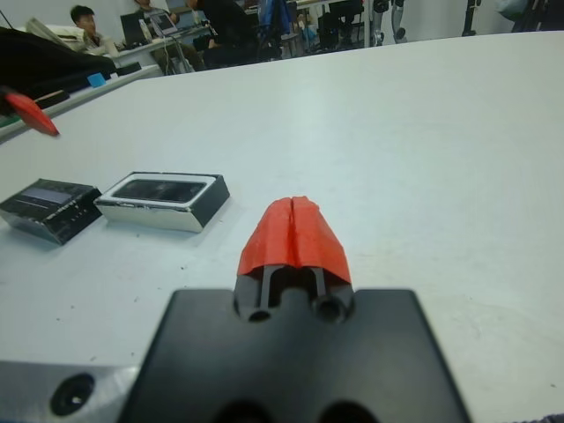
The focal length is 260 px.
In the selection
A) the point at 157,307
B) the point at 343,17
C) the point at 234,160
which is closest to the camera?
the point at 157,307

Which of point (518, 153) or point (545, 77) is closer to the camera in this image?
point (518, 153)

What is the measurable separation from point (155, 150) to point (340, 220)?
10.69 inches

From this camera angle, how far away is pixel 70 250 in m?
0.209

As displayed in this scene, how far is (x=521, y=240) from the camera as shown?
13.6 cm

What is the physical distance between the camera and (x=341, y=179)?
0.685 ft

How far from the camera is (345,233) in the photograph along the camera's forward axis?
16.4 centimetres

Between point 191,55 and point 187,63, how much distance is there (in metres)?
0.115

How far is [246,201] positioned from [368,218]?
0.098 metres

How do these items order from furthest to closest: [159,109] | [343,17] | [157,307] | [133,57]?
1. [343,17]
2. [133,57]
3. [159,109]
4. [157,307]

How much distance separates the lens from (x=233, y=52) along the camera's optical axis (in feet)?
4.882

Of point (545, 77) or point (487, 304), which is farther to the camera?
point (545, 77)

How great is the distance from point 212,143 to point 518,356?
318mm

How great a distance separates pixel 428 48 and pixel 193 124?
39.6 centimetres

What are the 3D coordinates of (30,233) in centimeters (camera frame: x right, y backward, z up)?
(-23.9, -23.7, -0.4)

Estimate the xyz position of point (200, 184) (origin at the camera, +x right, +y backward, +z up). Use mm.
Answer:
(-71, -207, 34)

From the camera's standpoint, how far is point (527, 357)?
0.321 ft

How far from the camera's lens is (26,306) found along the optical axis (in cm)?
17.2

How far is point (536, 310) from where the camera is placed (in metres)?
0.109

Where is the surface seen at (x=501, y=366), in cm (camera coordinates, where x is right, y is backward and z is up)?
(8.0, -9.8, -5.2)

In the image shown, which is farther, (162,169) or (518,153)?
(162,169)

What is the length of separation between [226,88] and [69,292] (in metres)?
0.430

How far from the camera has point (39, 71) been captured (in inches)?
29.37
